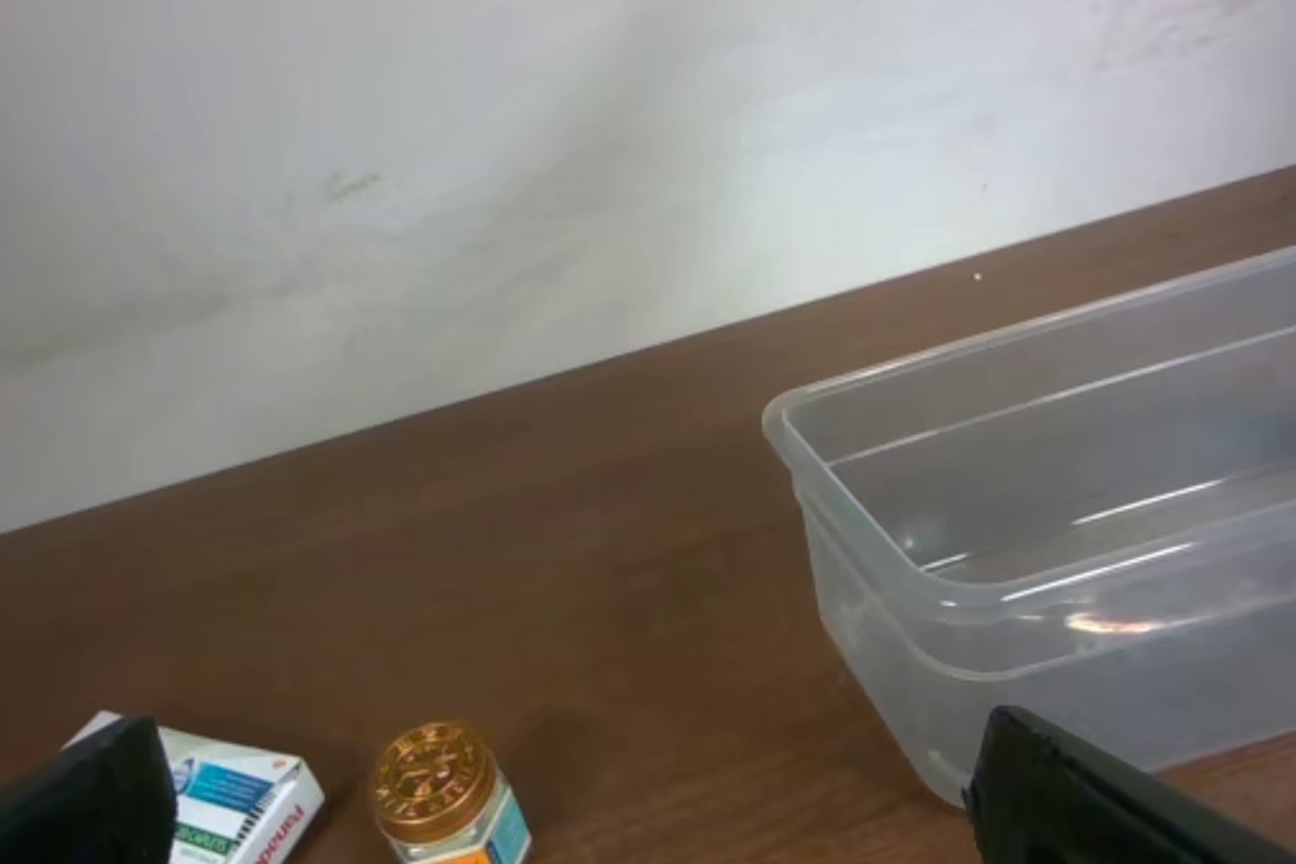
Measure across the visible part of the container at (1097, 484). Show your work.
Real size ≈ 15.9 cm
Edges: (1075, 309), (1201, 754)
Size in pixels = √((1201 - 1075)² + (754 - 309)²) = 462 px
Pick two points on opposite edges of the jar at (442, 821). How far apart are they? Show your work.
Real size ≈ 3.8 cm
Edges: (393, 848), (506, 787)
Size in pixels = √((506 - 393)² + (848 - 787)²) = 128 px
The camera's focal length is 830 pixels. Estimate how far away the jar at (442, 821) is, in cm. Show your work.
Distance = focal length · real size / size in pixels = 830 · 3.8 / 128 = 24.6 cm
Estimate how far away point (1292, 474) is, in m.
0.35
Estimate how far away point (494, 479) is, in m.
0.52
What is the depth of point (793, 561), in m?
0.39
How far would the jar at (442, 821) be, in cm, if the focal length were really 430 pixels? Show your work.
Distance = focal length · real size / size in pixels = 430 · 3.8 / 128 = 12.8 cm
